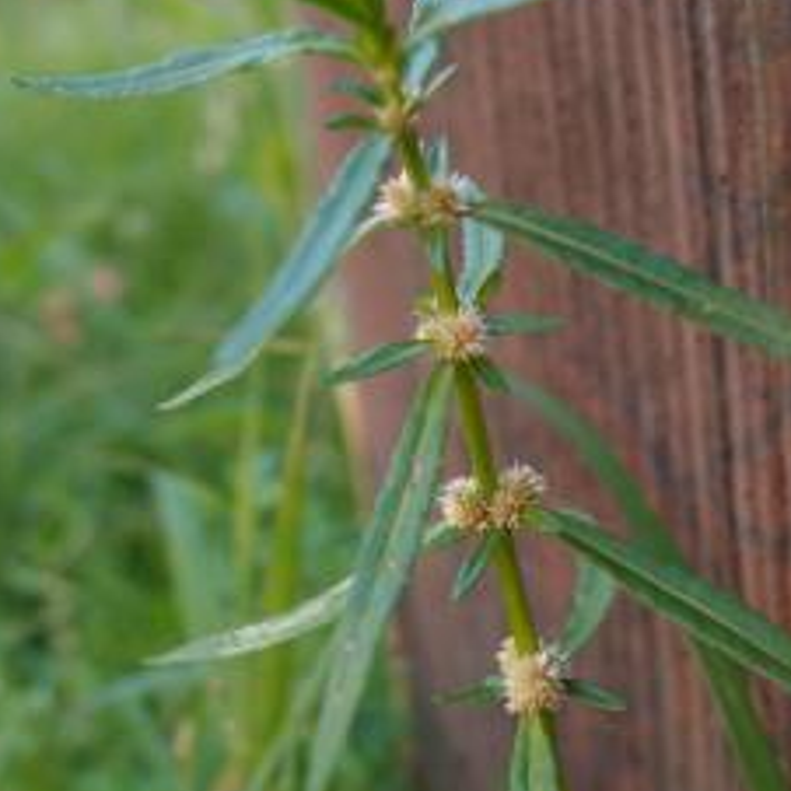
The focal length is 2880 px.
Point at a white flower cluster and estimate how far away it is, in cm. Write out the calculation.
Location: (495, 505)
Edge pixels: (442, 516), (544, 484)
Apparent size = √((544 - 442)² + (516 - 484)²) = 107 px
Physical size ≈ 1.1 cm
Distance from the camera = focal length × physical size / apparent size = 2880 × 1.1 / 107 = 29.6 cm
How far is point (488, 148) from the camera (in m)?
0.394
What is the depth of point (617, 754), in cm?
39.1
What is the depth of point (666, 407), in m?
0.353
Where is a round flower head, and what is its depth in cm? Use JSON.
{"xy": [421, 201], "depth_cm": 26.9}
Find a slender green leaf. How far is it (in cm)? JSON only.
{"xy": [715, 666], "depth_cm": 32.7}
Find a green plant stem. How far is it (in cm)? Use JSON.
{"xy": [530, 638], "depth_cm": 28.8}
